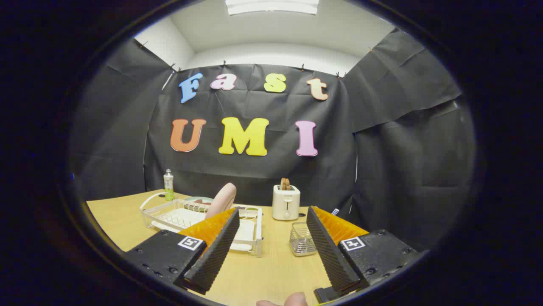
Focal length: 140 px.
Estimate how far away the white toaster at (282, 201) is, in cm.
62.7
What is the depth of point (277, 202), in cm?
58.4
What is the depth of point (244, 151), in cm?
94.4
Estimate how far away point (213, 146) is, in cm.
91.1
